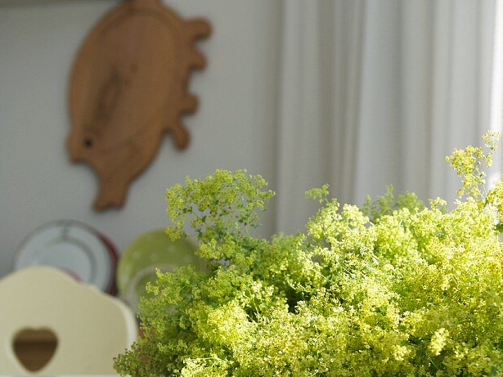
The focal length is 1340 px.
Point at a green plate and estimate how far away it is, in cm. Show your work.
Location: (150, 261)
Edges: (117, 285), (186, 238)
Size in the image = sqrt((186 - 117)**2 + (285 - 238)**2) = 83 px
True size ~ 17.4 cm
Depth = focal length * true size / size in the image = 1340 * 17.4 / 83 = 280.9 cm
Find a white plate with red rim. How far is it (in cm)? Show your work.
Location: (71, 252)
Edges: (24, 240), (115, 264)
Size in the image = sqrt((115 - 24)**2 + (264 - 240)**2) = 94 px
True size ~ 20.4 cm
Depth = focal length * true size / size in the image = 1340 * 20.4 / 94 = 290.8 cm
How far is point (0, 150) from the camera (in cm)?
304.5
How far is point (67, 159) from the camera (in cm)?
301.1
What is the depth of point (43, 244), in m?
2.905
